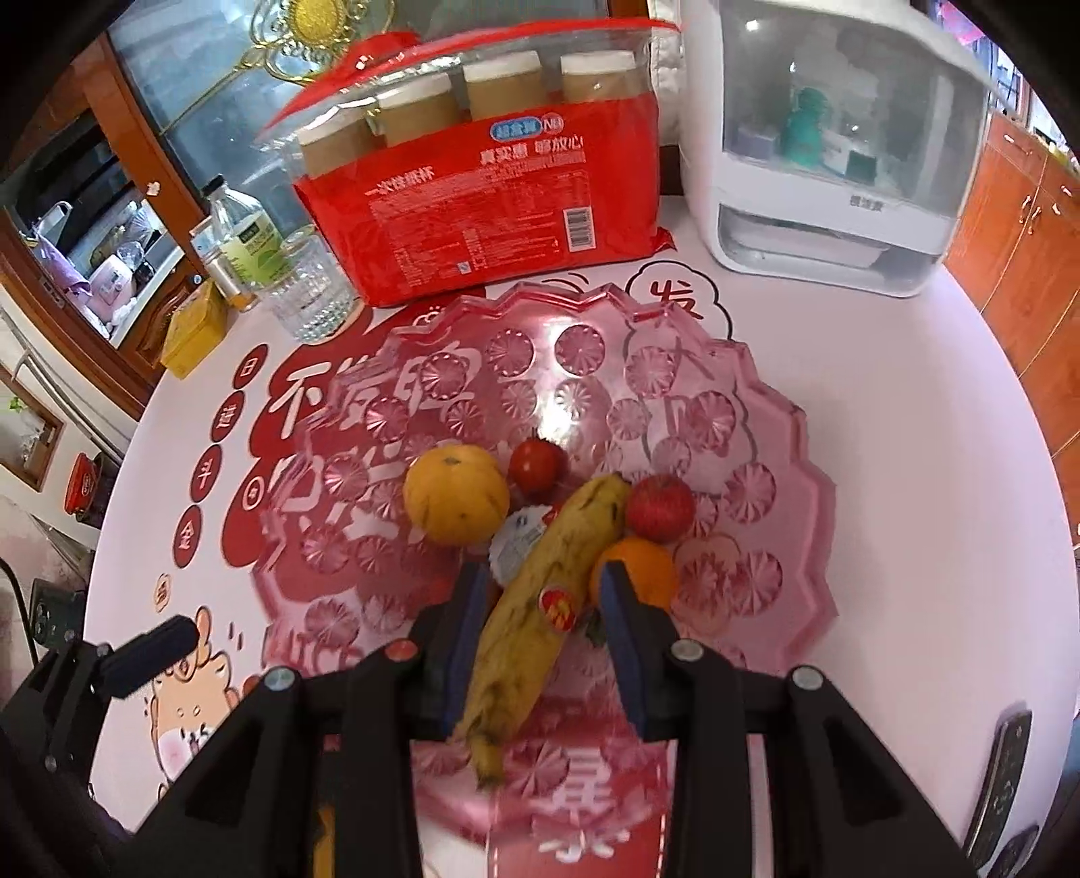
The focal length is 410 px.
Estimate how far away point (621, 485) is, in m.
0.20
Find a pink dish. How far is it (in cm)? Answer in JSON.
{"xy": [624, 382], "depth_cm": 22.8}
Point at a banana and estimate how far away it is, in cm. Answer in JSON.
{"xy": [526, 629], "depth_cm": 16.7}
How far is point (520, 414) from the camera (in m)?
0.25
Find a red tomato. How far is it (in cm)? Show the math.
Location: (538, 458)
Edges: (525, 493), (544, 440)
Size in the image = √((544 − 525)² + (493 − 440)²) = 56 px
True size ≈ 3.1 cm
Depth = focal length × true size ÷ size in the image = 410 × 3.1 ÷ 56 = 22.7 cm
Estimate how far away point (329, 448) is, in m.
0.22
